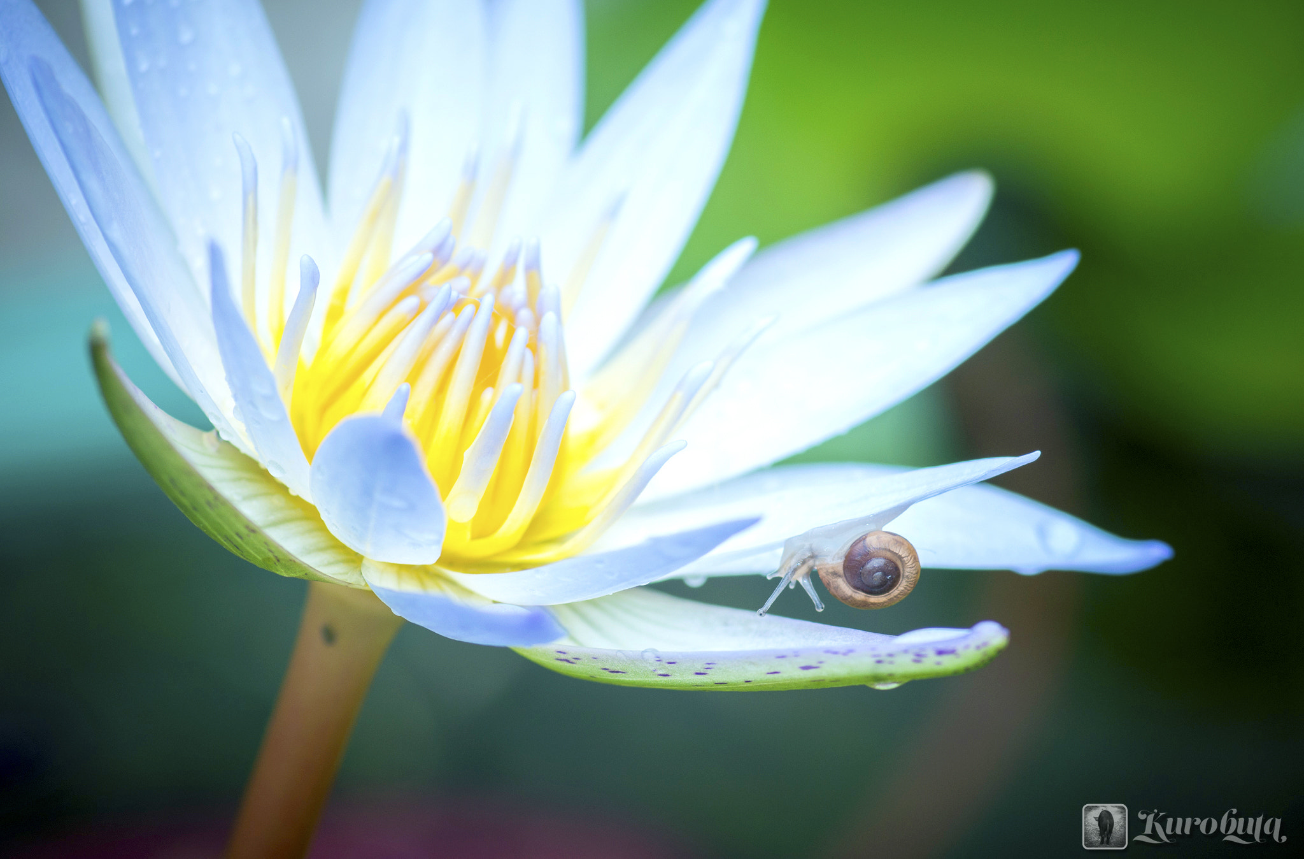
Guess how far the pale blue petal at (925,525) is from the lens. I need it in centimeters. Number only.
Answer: 9.5
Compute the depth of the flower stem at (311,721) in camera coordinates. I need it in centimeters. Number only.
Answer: 8.6
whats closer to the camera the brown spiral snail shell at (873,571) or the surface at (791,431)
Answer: brown spiral snail shell at (873,571)
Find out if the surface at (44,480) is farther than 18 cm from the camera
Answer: No.
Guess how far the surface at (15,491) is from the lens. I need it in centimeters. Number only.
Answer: 12.4
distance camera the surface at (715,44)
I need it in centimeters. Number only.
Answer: 12.5
